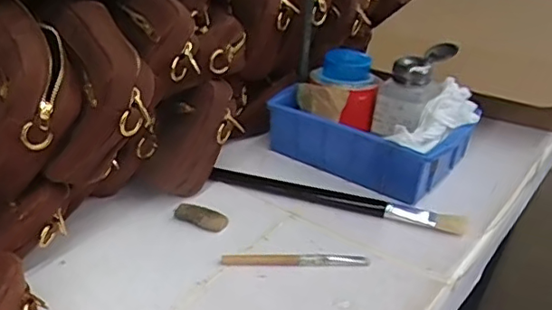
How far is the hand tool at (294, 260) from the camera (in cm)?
49.8
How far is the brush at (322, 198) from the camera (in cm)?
56.6
